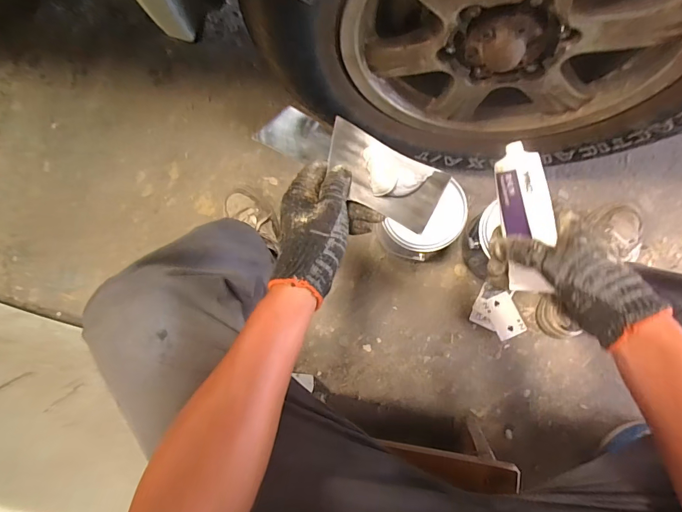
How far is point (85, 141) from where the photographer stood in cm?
81.6

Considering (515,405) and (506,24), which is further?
(515,405)

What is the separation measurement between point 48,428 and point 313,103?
0.590m

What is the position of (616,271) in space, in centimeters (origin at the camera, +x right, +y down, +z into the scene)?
(21.9, 1.2, 30.3)

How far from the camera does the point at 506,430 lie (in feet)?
2.369

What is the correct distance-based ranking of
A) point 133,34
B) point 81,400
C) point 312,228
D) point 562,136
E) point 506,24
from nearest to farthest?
point 312,228, point 506,24, point 81,400, point 562,136, point 133,34

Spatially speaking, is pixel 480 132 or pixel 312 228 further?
pixel 480 132

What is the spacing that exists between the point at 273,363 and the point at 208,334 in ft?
0.264

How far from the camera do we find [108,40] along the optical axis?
82.0 cm

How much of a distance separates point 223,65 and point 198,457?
826mm

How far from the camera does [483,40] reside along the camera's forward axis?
1.560 ft

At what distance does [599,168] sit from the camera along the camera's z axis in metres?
0.783

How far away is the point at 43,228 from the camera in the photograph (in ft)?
2.578

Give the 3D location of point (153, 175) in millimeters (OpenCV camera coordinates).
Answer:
(-411, -176, 834)

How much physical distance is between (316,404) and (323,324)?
15.80 inches

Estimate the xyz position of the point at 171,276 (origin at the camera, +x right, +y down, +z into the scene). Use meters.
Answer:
(-0.158, 0.019, 0.356)

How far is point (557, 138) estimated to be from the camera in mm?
640

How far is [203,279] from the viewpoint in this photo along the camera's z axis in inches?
15.22

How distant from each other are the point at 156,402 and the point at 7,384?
395mm

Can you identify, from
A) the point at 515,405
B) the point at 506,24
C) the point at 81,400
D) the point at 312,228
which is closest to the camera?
the point at 312,228

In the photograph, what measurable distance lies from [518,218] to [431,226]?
311mm

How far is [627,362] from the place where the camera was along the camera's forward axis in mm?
305

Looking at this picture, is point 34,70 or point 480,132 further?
point 34,70
